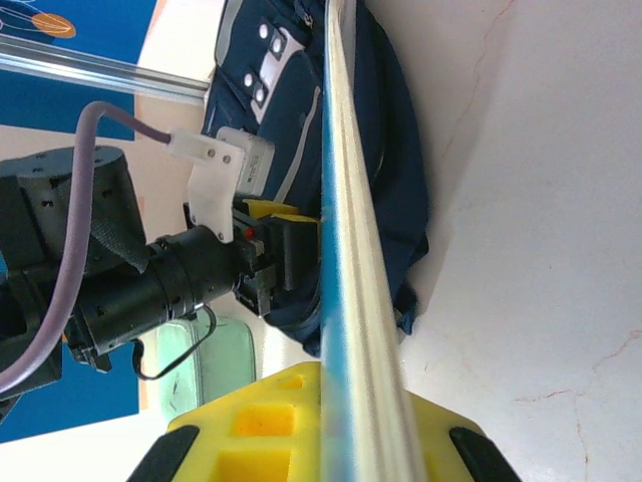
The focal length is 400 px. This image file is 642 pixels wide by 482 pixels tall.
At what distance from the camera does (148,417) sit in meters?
0.72

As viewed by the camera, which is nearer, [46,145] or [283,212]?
[283,212]

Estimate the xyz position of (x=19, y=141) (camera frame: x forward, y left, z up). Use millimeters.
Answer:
(673, 516, 172)

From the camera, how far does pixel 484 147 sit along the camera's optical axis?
10.55 inches

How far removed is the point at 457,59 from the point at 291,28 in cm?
18.1

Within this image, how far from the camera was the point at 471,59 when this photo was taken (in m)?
0.28

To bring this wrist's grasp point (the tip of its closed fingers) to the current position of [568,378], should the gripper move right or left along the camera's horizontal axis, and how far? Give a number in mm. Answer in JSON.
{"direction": "right", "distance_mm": 140}

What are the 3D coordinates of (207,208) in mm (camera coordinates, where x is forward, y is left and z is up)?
(286, 81, 24)

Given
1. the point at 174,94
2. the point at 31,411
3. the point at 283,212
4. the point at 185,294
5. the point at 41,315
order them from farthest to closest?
the point at 174,94
the point at 31,411
the point at 283,212
the point at 185,294
the point at 41,315

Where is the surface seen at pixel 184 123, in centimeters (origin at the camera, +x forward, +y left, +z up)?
(82.9, 28.5, 24.9)

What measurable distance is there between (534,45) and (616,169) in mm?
93

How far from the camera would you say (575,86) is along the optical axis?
21.9 centimetres

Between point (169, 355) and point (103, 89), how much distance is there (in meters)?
0.52

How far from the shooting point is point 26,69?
68.3cm

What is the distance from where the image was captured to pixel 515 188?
0.25m

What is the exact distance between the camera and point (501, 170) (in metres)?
0.26

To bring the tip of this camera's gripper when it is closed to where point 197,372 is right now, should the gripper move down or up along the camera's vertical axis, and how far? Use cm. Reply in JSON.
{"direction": "down", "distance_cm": 14.7}

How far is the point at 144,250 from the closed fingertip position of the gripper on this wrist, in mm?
185

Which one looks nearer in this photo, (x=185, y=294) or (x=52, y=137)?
(x=185, y=294)

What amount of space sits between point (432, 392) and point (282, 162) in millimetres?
248

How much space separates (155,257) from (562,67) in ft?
0.90

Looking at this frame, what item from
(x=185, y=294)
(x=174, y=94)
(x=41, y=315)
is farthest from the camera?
(x=174, y=94)

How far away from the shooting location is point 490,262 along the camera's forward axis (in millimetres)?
264

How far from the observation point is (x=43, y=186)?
0.19 meters

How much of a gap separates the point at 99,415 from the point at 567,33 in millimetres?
812

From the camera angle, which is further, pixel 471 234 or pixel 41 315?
pixel 471 234

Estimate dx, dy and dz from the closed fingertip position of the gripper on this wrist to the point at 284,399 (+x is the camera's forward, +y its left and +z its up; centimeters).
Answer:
(-2.1, 0.8, 0.5)
